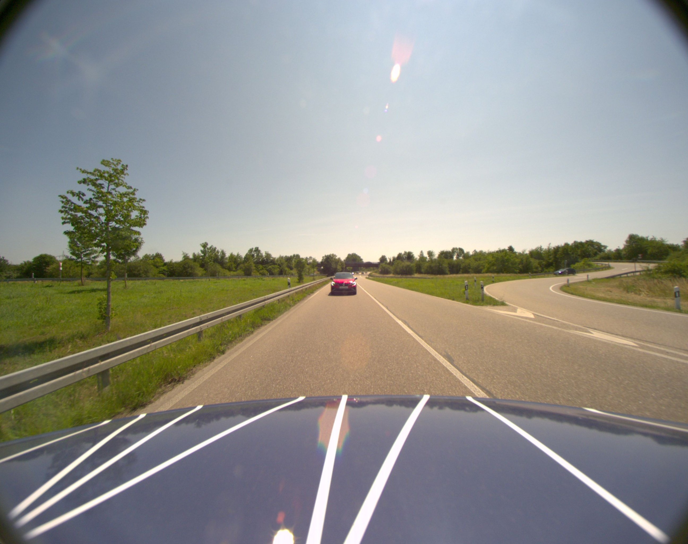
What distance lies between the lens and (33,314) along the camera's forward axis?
368 inches

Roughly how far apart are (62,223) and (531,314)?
46.6ft

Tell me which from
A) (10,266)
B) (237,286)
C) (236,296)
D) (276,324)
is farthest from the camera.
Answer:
(10,266)

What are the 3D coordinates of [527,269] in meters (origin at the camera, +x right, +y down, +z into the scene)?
(55.36, -1.63, 73.34)

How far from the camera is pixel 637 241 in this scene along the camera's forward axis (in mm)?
76625

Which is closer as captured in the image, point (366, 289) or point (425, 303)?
point (425, 303)

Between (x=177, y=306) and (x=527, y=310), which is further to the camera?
(x=177, y=306)

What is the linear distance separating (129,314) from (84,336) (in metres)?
3.62

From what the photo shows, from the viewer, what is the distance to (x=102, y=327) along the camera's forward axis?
25.9ft

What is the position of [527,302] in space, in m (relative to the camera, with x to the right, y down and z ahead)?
(9.54, 1.46, 12.63)

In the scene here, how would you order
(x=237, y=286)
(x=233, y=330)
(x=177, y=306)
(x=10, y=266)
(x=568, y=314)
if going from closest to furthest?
(x=233, y=330) < (x=568, y=314) < (x=177, y=306) < (x=237, y=286) < (x=10, y=266)

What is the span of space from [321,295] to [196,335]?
42.0 ft

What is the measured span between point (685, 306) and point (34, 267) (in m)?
132

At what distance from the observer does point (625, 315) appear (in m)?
9.26

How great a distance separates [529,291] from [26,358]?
89.3ft

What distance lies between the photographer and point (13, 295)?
15425 mm

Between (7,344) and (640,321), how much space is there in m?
18.4

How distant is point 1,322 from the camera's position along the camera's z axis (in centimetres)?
807

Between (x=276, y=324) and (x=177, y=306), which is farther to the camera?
(x=177, y=306)

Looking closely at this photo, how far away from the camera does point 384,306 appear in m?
11.2

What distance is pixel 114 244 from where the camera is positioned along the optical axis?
6.49m

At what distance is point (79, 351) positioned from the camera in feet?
18.7

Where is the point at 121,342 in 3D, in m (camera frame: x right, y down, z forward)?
(-5.84, 1.77, 6.31)
